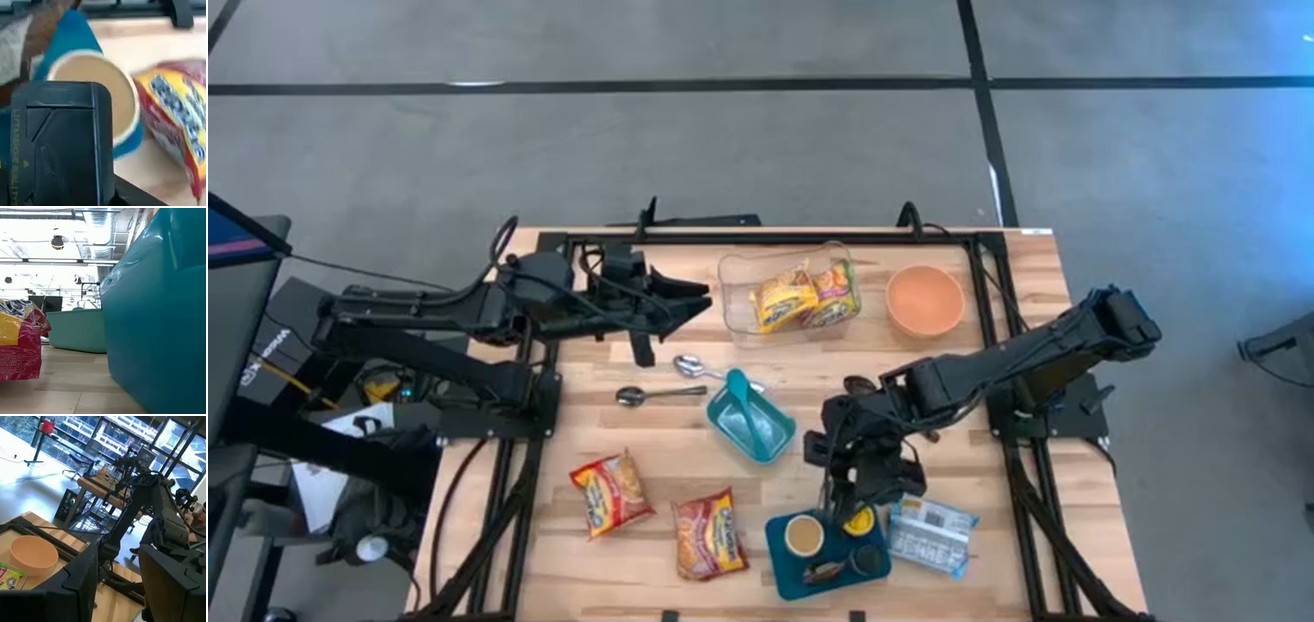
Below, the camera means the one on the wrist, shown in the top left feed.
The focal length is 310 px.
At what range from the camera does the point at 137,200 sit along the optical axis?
7.9 cm

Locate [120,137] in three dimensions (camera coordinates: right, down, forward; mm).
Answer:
(9, 19, 176)

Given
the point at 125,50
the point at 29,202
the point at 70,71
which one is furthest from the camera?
the point at 125,50

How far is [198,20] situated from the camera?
429 millimetres

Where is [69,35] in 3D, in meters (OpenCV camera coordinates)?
(-0.028, -0.054, 0.250)

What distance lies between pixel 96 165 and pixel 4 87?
0.16m

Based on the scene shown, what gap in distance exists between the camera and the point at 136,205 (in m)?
0.08

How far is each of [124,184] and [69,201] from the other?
0.02 metres

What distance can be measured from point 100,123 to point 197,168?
219 mm

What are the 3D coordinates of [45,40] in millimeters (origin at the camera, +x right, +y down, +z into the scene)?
(-40, -44, 215)

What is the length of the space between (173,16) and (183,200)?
217 millimetres

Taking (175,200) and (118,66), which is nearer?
(118,66)

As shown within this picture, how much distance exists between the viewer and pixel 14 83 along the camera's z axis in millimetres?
227

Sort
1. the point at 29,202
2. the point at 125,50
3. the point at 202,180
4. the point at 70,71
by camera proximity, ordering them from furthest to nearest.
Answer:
the point at 125,50 > the point at 202,180 > the point at 70,71 > the point at 29,202

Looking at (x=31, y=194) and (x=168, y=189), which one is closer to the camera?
(x=31, y=194)

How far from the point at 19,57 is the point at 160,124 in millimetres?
151

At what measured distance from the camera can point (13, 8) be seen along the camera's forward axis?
0.30m

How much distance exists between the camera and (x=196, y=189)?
28.8cm

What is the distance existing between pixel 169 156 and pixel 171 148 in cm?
2.7

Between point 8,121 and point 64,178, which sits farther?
point 8,121

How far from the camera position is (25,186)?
0.08 m

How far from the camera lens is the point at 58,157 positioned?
83mm

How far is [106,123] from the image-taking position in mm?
91
